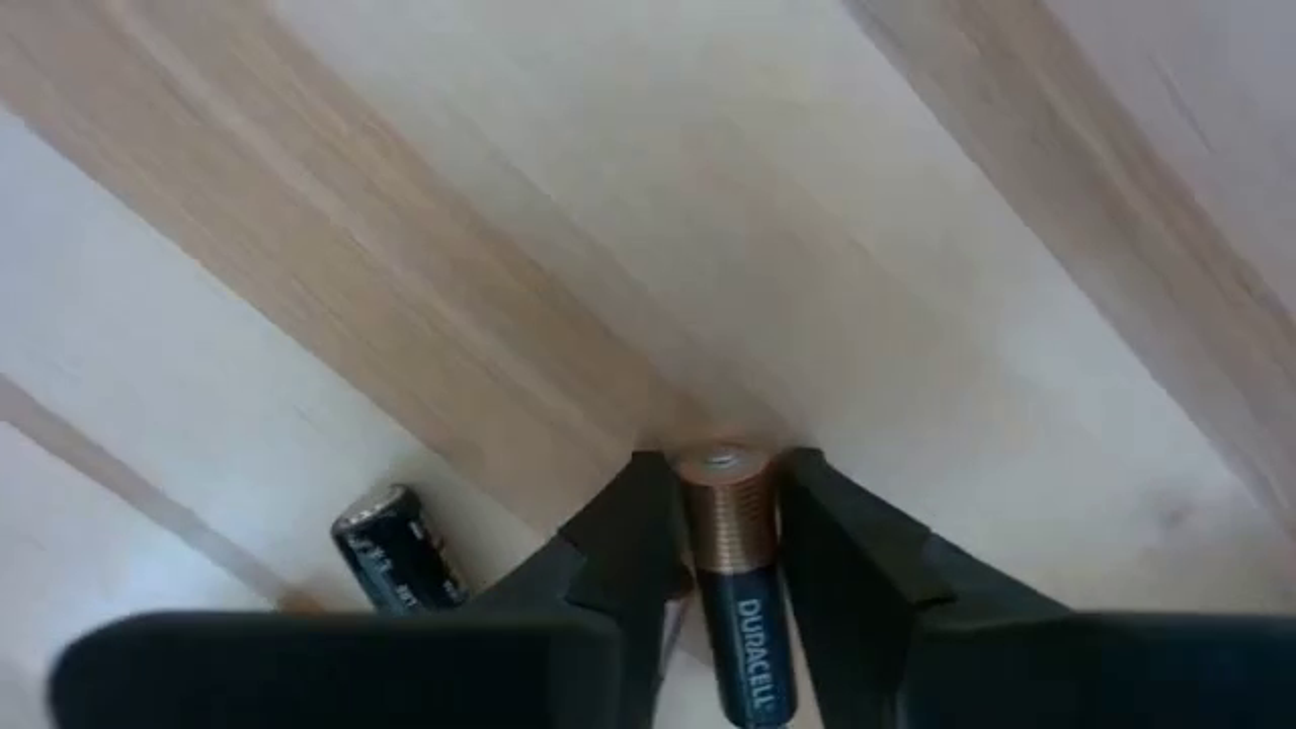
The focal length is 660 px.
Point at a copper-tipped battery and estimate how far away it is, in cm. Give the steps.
Location: (721, 468)
Edges: (702, 594), (779, 579)
Size in pixels = sqrt((779 - 702)**2 + (594 - 579)**2) = 78 px
Actual size ~ 1.2 cm
Depth = focal length * actual size / size in pixels = 660 * 1.2 / 78 = 10.2 cm
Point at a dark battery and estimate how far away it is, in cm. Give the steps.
Location: (393, 549)
Edges: (359, 581), (439, 536)
Size in pixels = sqrt((439 - 359)**2 + (581 - 536)**2) = 92 px
Actual size ~ 1.3 cm
Depth = focal length * actual size / size in pixels = 660 * 1.3 / 92 = 9.3 cm
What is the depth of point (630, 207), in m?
0.09
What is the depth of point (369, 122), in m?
0.08
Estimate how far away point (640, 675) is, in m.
0.07
